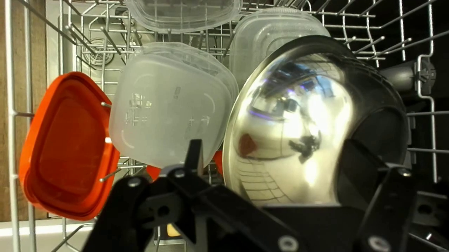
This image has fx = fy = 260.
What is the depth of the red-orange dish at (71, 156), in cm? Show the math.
Real size: about 16.2 cm
Edge pixels: (51, 212), (95, 84)
Apparent size = sqrt((95 - 51)^2 + (212 - 84)^2) = 135 px
Distance = focal length * real size / apparent size = 260 * 16.2 / 135 = 31.2 cm
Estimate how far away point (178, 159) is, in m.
0.336
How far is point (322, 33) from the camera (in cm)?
36.7
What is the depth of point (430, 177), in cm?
39.2
